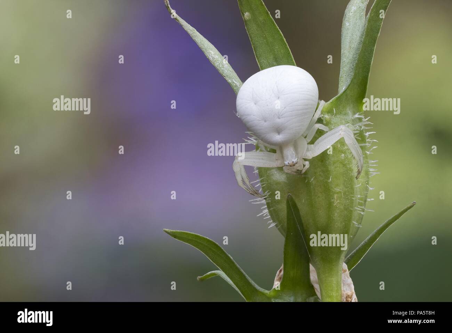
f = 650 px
Q1. Checking: how far is the white crab spider located at [284, 123] from my camera right now?
A1. From the lens, the white crab spider located at [284, 123] is about 5.1cm away.

Q2. What's the z-distance of the surface at [314, 226] from the camera?
A2. From where the picture was taken, the surface at [314, 226] is about 5.5cm away.

Q3. How long would a straight line from the green seed pod located at [324, 199] to the white crab spider located at [284, 123] be?
A3. Measured point to point, the green seed pod located at [324, 199] and the white crab spider located at [284, 123] are 0.8cm apart.

Q4. Estimate how far from the lens the green leaf located at [296, 256] is.
A4. The distance between the lens and the green leaf located at [296, 256] is 5.6cm.

Q5. Distance, the green leaf located at [296, 256] to the surface at [269, 128]?
A5. The straight-line distance between the green leaf located at [296, 256] and the surface at [269, 128] is 1.2cm.

Q6. the depth at the green seed pod located at [324, 199]?
A6. The green seed pod located at [324, 199] appears at a camera distance of 5.5cm.

Q7. Does the gap between the lens and the surface at [277, 173] exceed 7cm? True or false?
A7. false

Q8. How much distance separates the camera from the surface at [269, 128]?
A8. The distance from the camera to the surface at [269, 128] is 5.2cm.

